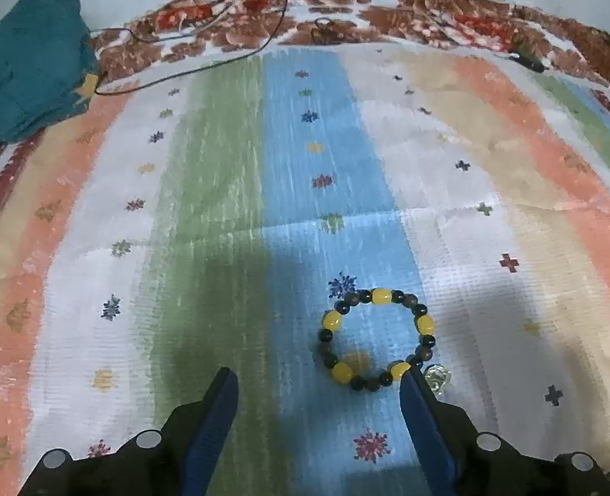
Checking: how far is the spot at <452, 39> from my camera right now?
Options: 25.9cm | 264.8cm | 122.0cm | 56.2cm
56.2cm
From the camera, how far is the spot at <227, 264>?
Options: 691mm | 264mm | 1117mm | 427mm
264mm
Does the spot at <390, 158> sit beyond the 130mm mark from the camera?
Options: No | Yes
Yes
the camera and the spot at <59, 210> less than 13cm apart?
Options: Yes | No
No
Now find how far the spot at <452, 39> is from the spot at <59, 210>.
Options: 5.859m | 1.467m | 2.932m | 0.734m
0.734m
